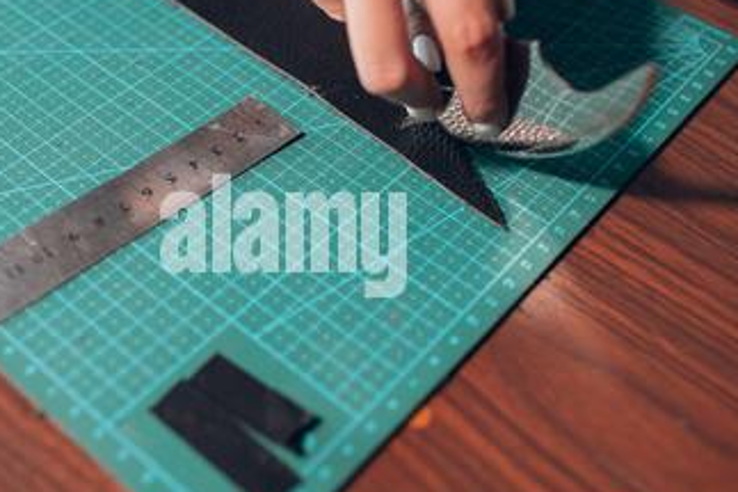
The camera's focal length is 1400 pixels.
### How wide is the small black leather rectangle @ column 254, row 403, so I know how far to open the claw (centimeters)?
approximately 1.6 cm

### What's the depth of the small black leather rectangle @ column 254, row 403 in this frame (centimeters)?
approximately 52.3 cm

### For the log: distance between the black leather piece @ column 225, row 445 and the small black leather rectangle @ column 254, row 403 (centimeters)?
approximately 2.1 cm

